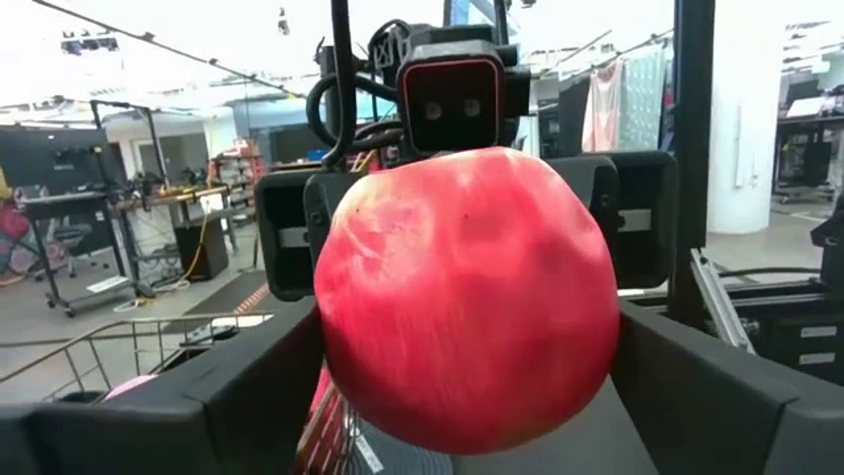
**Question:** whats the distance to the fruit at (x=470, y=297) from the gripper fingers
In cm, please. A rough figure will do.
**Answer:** Approximately 3 cm.

